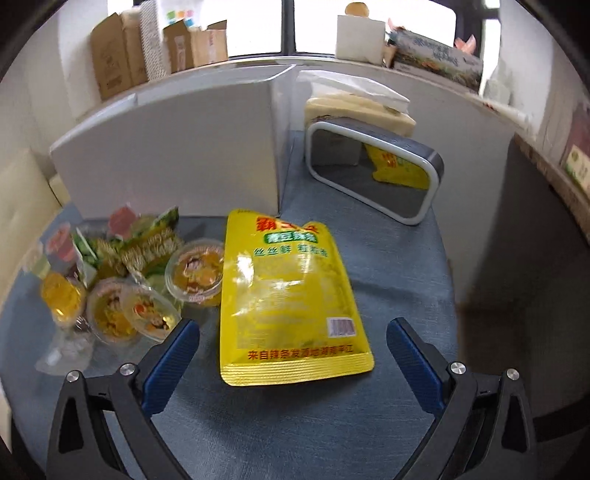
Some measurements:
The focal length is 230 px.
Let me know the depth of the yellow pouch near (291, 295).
Around 12.5 cm.

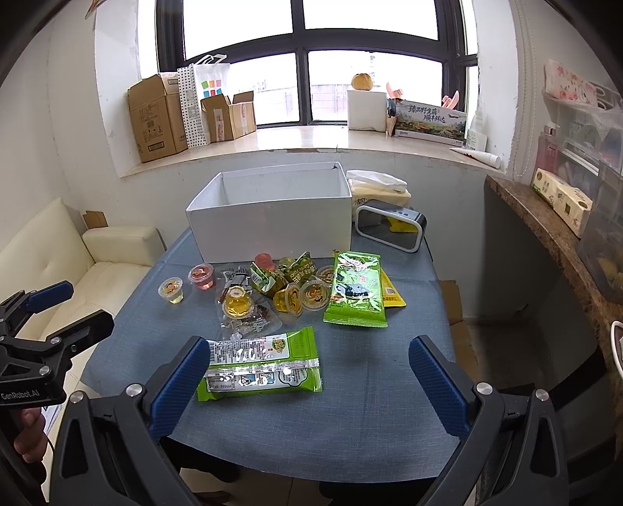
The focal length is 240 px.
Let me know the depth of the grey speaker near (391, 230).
Around 49.6 cm.

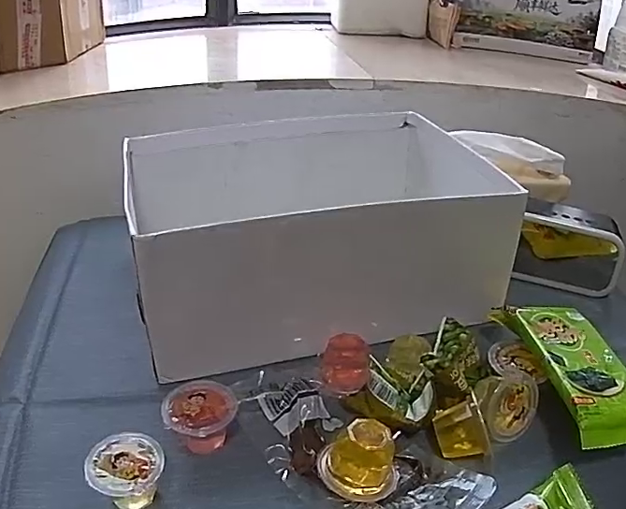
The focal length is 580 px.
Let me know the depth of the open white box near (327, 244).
Around 37.9 cm.

